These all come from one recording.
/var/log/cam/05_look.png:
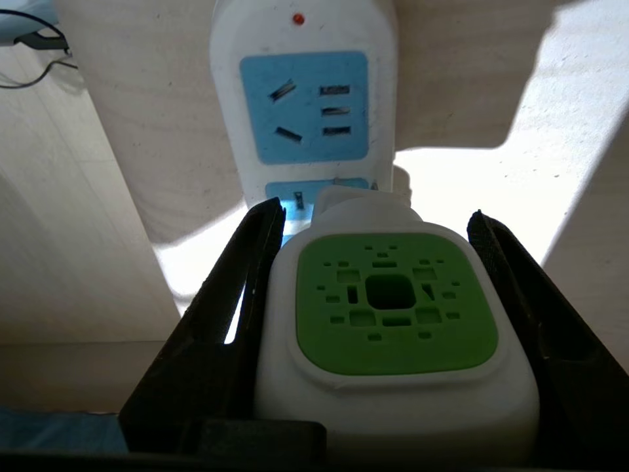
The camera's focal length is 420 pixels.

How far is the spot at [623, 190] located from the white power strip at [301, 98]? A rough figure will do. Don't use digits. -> Sixteen centimetres.
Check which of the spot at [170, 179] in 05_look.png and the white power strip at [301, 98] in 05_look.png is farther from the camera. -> The spot at [170, 179] in 05_look.png.
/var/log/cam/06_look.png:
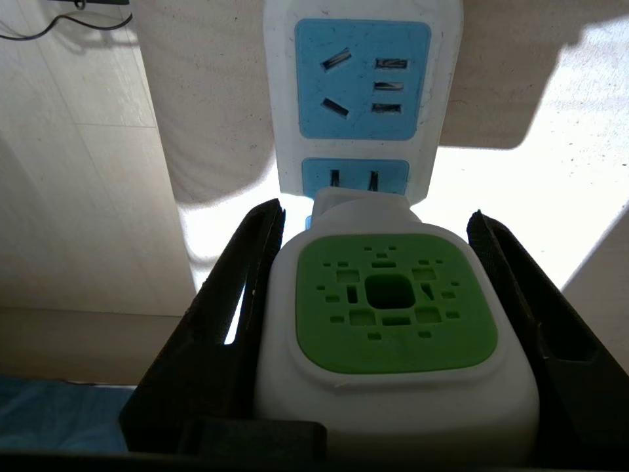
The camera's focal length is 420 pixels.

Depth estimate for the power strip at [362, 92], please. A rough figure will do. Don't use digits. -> Eleven centimetres.
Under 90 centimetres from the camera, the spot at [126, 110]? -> Nope.
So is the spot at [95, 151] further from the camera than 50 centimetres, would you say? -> Yep.
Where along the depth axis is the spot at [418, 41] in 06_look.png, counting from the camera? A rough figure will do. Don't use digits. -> Ten centimetres.
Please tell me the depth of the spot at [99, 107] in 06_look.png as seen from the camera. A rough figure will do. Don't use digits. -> One hundred fourteen centimetres.
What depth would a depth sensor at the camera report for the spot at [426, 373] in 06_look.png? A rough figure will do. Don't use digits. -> Seven centimetres.
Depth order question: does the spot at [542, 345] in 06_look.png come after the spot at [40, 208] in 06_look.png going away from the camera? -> Nope.
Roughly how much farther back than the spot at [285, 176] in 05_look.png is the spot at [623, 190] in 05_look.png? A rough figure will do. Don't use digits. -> Four centimetres.
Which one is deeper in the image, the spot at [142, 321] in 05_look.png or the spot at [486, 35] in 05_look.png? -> The spot at [142, 321] in 05_look.png.
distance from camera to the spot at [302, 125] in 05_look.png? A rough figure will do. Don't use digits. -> Thirteen centimetres.
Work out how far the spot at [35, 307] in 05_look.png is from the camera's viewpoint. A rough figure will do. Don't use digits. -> One hundred sixty-nine centimetres.
